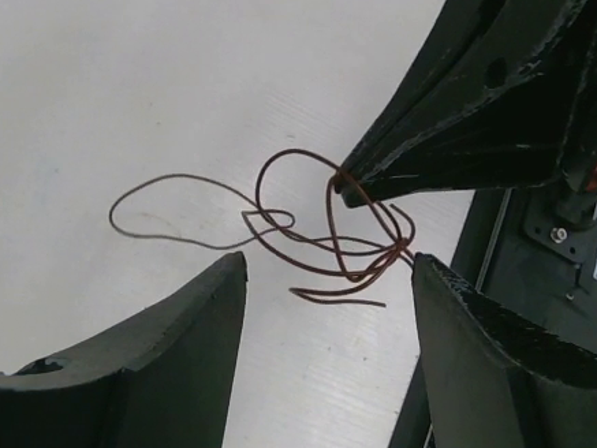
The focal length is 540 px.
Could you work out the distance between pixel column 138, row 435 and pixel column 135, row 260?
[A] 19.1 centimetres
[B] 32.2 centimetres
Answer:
B
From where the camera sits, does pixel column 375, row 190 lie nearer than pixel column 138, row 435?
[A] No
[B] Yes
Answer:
A
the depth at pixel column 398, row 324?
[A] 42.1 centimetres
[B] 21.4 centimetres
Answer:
A
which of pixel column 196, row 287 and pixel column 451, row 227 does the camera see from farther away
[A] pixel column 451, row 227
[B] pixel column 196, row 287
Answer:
A
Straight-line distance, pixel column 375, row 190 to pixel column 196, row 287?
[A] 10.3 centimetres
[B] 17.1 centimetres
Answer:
A
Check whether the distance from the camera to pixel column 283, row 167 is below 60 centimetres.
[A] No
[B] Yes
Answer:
B
